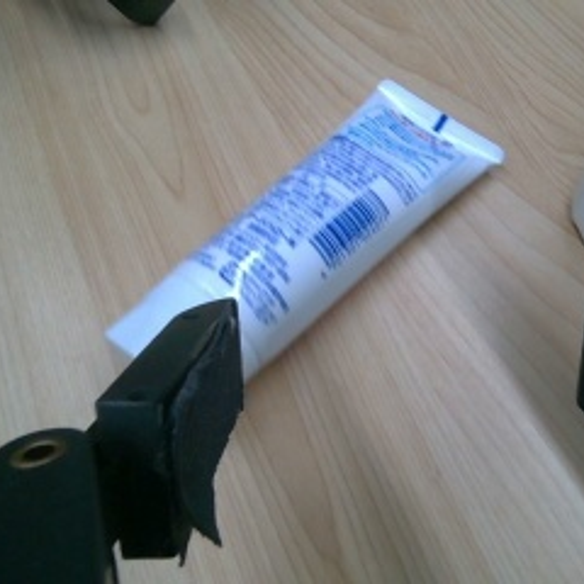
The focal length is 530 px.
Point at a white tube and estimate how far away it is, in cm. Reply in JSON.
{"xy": [400, 159], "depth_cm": 19.3}
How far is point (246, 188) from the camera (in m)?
0.212
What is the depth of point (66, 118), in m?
0.225
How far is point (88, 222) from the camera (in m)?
0.202
